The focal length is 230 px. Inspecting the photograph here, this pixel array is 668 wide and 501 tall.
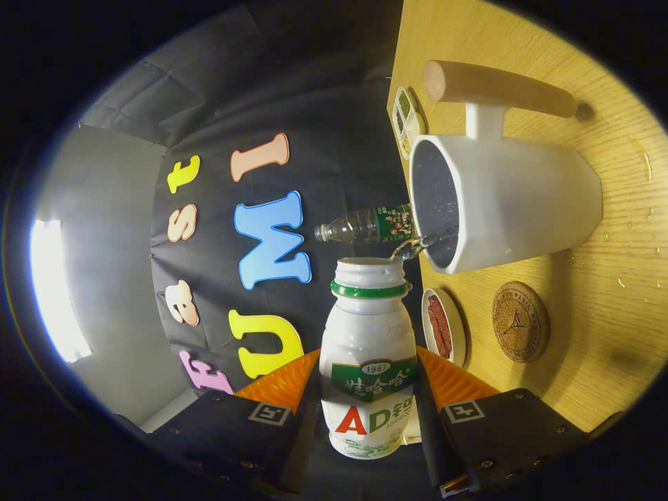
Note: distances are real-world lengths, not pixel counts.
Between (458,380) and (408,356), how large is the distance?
0.03 m

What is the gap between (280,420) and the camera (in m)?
0.06

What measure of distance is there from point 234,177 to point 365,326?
956mm

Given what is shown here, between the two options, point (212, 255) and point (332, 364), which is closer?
point (332, 364)

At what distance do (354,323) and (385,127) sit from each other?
87.4cm

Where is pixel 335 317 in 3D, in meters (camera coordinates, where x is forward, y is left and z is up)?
(0.106, 0.000, -0.037)

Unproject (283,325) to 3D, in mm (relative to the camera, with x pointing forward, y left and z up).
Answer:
(786, 194, -313)

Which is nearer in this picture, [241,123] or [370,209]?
[370,209]

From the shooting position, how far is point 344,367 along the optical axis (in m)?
0.10

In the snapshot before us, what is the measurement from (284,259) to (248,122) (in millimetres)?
743

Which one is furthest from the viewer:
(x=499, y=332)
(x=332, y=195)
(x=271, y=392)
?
(x=332, y=195)

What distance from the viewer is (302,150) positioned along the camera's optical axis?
31.35 inches

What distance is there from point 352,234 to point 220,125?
1.05m

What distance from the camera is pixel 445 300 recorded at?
0.30 metres

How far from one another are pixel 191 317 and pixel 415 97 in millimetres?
1229

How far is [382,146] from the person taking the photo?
0.74 meters

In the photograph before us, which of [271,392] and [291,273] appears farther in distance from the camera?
[291,273]

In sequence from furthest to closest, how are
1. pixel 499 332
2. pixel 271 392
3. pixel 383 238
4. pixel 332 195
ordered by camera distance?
pixel 332 195
pixel 383 238
pixel 499 332
pixel 271 392

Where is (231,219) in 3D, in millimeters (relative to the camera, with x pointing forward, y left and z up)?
(853, 418, 144)

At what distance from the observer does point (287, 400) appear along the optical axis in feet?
0.25

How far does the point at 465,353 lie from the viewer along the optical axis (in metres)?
0.26

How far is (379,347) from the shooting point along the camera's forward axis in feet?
0.31

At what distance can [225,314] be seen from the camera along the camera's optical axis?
846 millimetres
